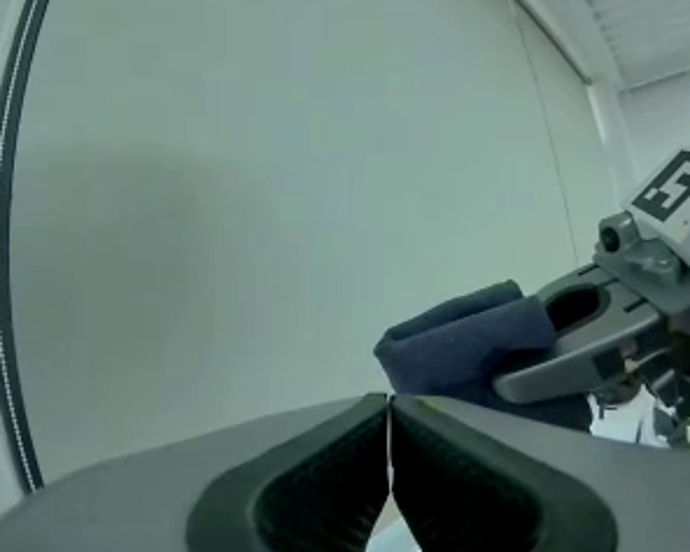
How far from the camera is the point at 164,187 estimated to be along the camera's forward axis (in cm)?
41.1

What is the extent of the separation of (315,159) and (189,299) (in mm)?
294

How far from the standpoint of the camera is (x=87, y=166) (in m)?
0.356

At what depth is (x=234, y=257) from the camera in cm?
46.0

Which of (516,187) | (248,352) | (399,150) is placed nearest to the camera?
(248,352)

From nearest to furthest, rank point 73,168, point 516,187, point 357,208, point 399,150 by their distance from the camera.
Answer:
point 73,168 → point 357,208 → point 399,150 → point 516,187

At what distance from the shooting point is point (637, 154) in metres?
2.822

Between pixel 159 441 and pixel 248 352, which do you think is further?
pixel 248 352

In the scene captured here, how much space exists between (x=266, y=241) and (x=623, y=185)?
10.916 feet

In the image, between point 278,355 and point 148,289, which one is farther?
point 278,355

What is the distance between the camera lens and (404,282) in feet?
2.115

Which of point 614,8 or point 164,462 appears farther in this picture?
point 614,8

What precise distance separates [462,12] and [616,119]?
261.0 centimetres

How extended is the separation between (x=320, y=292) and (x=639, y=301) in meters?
0.429

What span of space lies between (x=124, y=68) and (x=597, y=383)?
0.581m

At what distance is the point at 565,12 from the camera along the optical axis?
1837mm

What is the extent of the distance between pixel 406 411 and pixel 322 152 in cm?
53.0

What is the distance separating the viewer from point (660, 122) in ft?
8.662

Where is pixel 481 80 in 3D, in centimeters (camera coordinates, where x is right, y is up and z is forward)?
(45.1, 65.1, 100.2)

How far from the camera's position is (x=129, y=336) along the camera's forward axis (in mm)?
374

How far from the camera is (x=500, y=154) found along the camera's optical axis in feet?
3.231

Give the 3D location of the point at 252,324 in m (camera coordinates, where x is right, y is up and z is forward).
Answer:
(-0.121, -0.066, 0.465)

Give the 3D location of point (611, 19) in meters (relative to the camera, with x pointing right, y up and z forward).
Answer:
(2.310, 2.194, 2.042)
